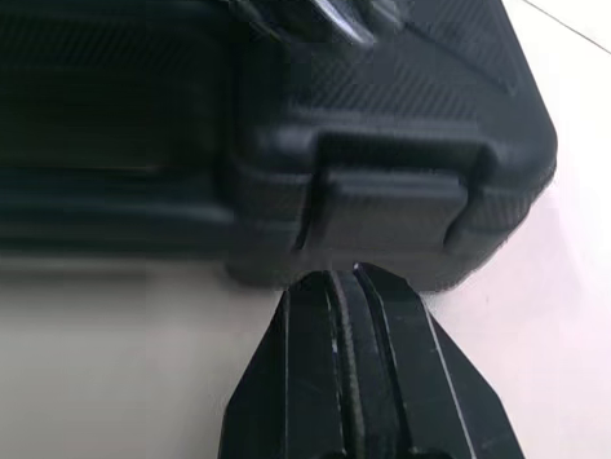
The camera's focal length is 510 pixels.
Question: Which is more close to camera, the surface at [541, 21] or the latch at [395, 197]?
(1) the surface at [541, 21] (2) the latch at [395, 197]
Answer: 2

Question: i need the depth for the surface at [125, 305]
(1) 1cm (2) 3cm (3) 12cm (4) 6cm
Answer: 3

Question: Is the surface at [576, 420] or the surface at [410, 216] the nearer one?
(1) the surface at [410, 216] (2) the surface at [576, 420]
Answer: 1

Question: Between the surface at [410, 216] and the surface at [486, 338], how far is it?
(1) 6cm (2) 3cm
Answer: 1

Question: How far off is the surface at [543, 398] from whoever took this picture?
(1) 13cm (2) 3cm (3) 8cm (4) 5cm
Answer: 1

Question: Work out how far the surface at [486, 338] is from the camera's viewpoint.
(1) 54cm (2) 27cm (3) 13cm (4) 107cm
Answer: 3

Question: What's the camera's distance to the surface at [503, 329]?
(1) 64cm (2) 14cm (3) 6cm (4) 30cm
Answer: 2

